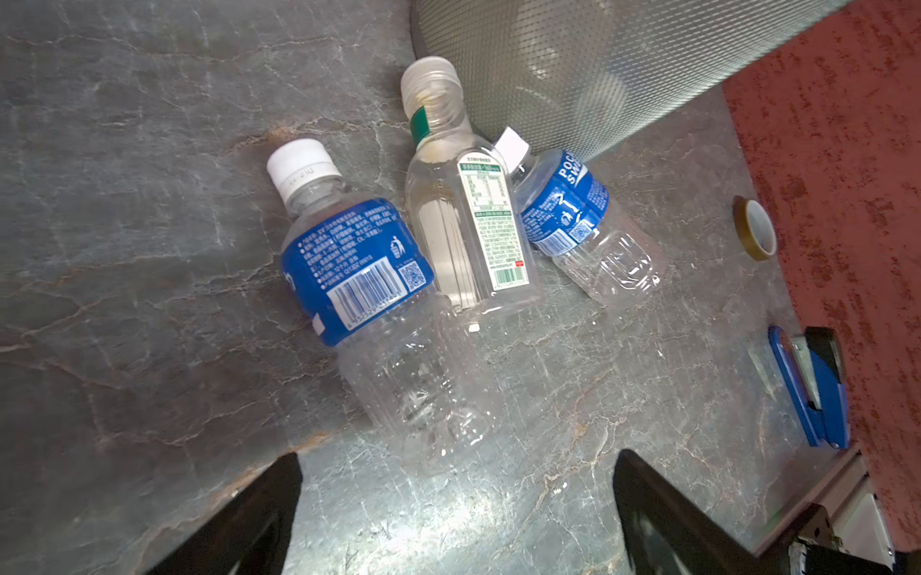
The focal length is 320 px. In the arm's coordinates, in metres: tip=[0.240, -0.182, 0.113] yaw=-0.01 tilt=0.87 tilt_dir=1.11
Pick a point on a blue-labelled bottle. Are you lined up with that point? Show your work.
Blue-labelled bottle: pixel (359, 278)
Where the gripper would land if lowered straight down: (385, 442)
Offset right in the image ≈ -0.023 m
Offset up in the image ≈ 0.066 m
Image right, in the arm's axes = (cos(yaw), sin(yaw)) = (cos(-0.01), sin(-0.01)) = (1.000, -0.010)
Image up, in the arm's axes = (-sin(yaw), cos(yaw)) = (0.010, 1.000)
Move = offset right × image right + offset up × image up = -0.023 × (1.000, -0.010) + 0.066 × (0.010, 1.000) = (-0.022, 0.066) m
New position = tip + move = (0.240, -0.182) + (-0.022, 0.066) = (0.218, -0.116) m
Length of the move = √((-0.022)² + 0.066²) = 0.070 m
Lined up (within 0.02 m)? 0.070 ≥ 0.02, so no
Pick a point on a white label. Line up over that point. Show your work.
White label: pixel (500, 230)
Where the gripper would land if lowered straight down: (385, 442)
Offset right in the image ≈ 0.054 m
Offset up in the image ≈ 0.104 m
Image right, in the arm's axes = (cos(yaw), sin(yaw)) = (cos(-0.01), sin(-0.01)) = (1.000, -0.010)
Image up, in the arm's axes = (-sin(yaw), cos(yaw)) = (0.010, 1.000)
Move = offset right × image right + offset up × image up = 0.054 × (1.000, -0.010) + 0.104 × (0.010, 1.000) = (0.055, 0.103) m
New position = tip + move = (0.240, -0.182) + (0.055, 0.103) = (0.295, -0.079) m
Length of the move = √(0.055² + 0.103²) = 0.117 m
Lined up to begin with (within 0.02 m)? 0.117 ≥ 0.02, so no
